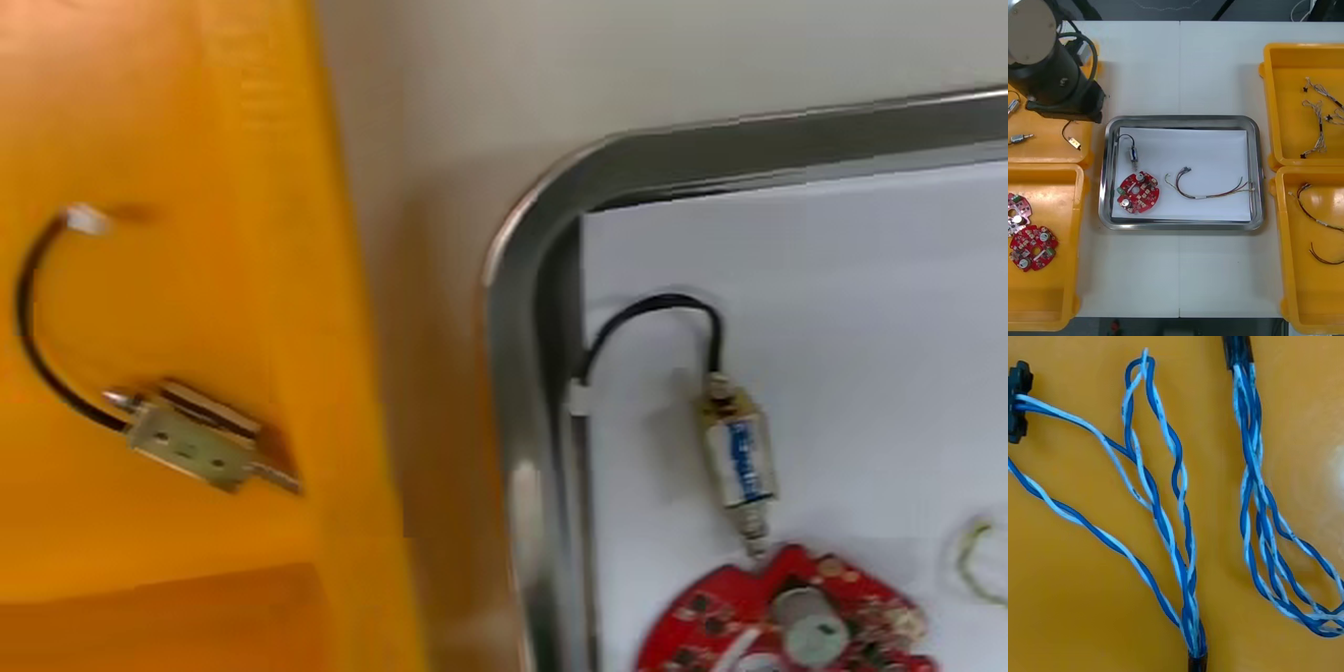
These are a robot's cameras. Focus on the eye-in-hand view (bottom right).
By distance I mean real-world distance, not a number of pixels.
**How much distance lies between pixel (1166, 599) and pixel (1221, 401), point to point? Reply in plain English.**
It comes to 0.047 m.

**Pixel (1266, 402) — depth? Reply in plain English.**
The depth is 0.087 m.

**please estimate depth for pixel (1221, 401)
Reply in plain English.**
Somewhere near 0.086 m.

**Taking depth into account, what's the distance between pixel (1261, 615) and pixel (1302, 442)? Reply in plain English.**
Close to 0.043 m.

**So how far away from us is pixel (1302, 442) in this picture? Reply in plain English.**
Around 0.089 m.

